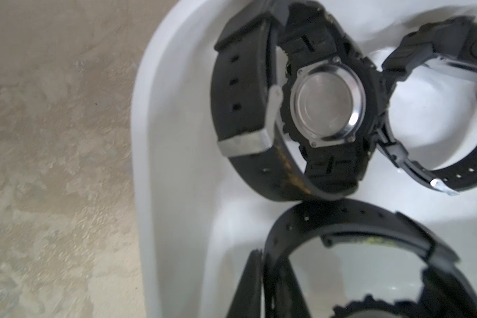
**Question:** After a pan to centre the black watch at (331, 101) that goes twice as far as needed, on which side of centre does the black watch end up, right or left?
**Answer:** left

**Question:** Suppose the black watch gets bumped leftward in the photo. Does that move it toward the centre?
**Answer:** yes

